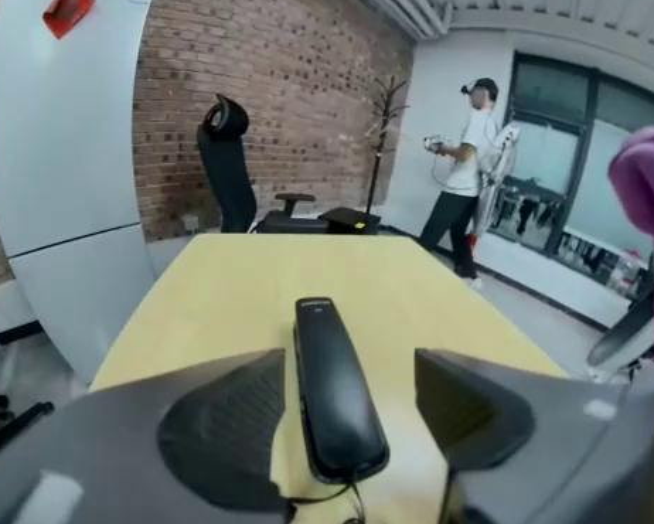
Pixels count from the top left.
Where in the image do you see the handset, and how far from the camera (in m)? (x=334, y=383), 0.151 metres
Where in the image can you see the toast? No toast in this image
